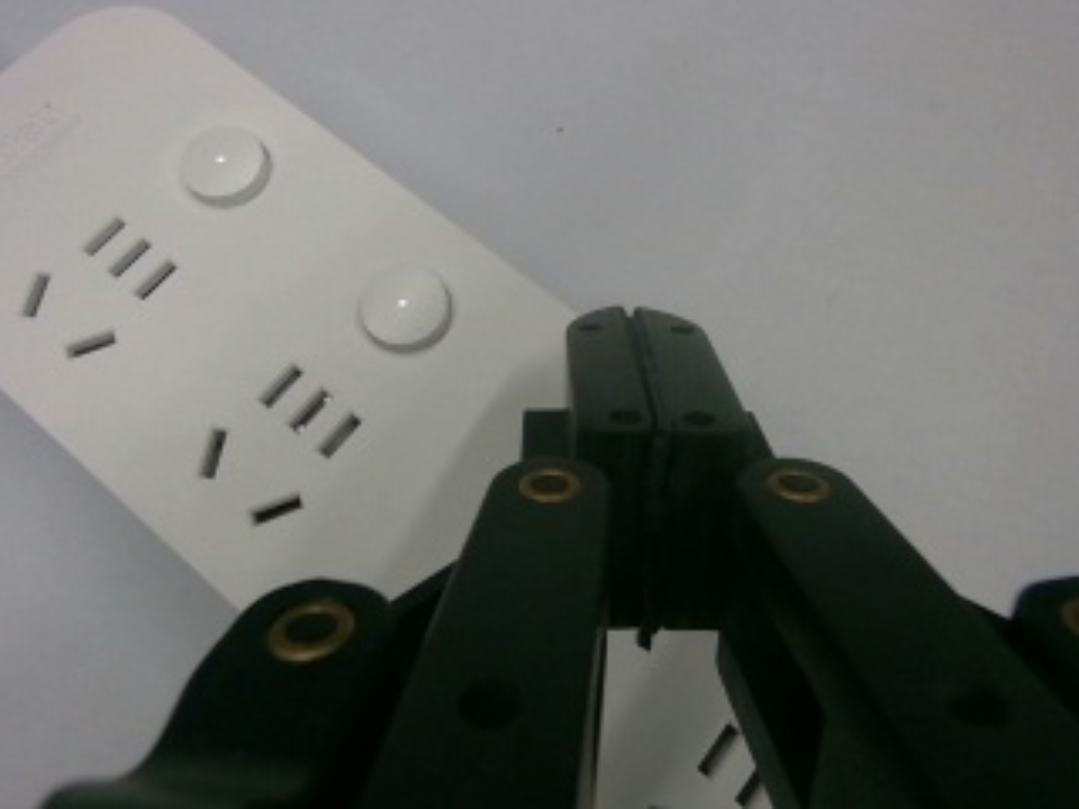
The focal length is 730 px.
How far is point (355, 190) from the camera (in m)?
0.12
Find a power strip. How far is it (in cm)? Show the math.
Pixel: (257, 332)
Opposite edges: (92, 467), (335, 144)
Size in the image = √((335 − 92)² + (467 − 144)²) = 404 px
Real size ≈ 6.6 cm
Depth = focal length × real size ÷ size in the image = 730 × 6.6 ÷ 404 = 11.9 cm
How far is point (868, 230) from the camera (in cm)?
16.0
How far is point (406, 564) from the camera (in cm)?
10.8
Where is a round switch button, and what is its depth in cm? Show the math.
Pixel: (227, 156)
Opposite edges: (180, 166), (268, 166)
Size in the image = 268 − 180 = 88 px
Real size ≈ 1.5 cm
Depth = focal length × real size ÷ size in the image = 730 × 1.5 ÷ 88 = 12.4 cm
